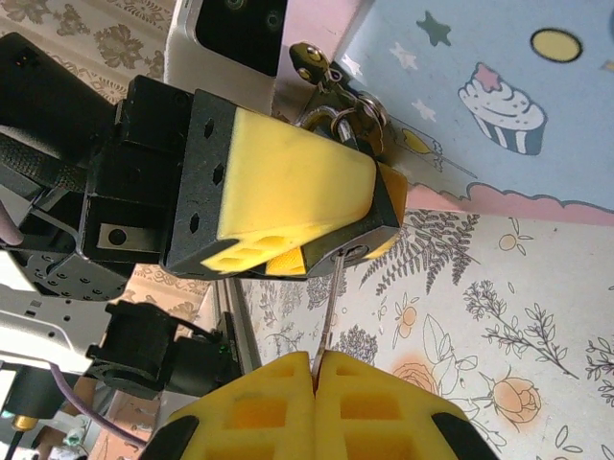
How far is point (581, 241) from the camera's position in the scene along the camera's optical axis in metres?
0.139

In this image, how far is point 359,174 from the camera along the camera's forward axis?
89 mm

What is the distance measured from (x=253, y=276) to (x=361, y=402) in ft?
0.308

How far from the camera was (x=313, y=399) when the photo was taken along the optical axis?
0.225 feet

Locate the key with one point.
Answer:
[332, 292]

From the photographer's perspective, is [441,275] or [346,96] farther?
[441,275]

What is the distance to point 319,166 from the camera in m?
0.090

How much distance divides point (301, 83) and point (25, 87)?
0.128 meters

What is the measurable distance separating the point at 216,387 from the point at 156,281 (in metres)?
0.366

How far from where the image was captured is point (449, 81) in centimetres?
6.8

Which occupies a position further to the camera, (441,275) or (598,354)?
(441,275)

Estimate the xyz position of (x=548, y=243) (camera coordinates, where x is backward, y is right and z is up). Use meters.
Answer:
(-0.150, 0.096, -0.006)

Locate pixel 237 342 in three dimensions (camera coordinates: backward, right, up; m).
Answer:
(-0.459, -0.089, -0.139)

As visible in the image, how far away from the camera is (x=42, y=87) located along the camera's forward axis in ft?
0.535

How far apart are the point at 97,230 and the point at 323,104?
0.295ft

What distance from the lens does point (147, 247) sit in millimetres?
140

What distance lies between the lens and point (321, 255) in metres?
0.106

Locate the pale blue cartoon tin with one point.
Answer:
(480, 86)

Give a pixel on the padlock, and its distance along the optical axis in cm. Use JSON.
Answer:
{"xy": [369, 238], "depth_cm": 9.8}

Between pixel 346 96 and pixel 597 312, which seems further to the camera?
pixel 597 312
